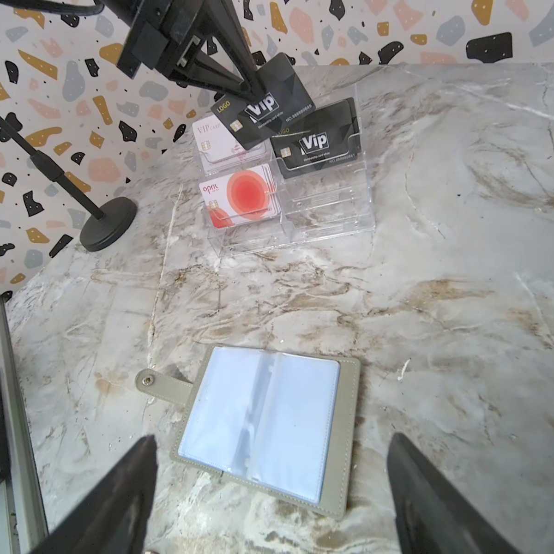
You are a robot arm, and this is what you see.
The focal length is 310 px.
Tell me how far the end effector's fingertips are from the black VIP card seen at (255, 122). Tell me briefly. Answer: I estimate 266 mm.
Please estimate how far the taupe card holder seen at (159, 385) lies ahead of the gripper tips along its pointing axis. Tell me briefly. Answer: It's 184 mm.
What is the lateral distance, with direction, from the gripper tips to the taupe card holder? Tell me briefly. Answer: Maybe 122 mm left.
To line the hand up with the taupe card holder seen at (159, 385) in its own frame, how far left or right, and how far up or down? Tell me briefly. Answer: Move 122 mm left and 158 mm down.
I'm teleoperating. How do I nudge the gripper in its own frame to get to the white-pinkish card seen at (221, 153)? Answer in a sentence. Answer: Move the gripper 65 mm left, 43 mm up and 336 mm forward.
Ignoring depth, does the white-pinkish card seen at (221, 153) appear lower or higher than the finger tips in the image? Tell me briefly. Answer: In the image, the white-pinkish card seen at (221, 153) appears higher than the finger tips.
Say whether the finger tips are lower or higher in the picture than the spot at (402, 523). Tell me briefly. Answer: In the picture, the finger tips appear higher than the spot at (402, 523).
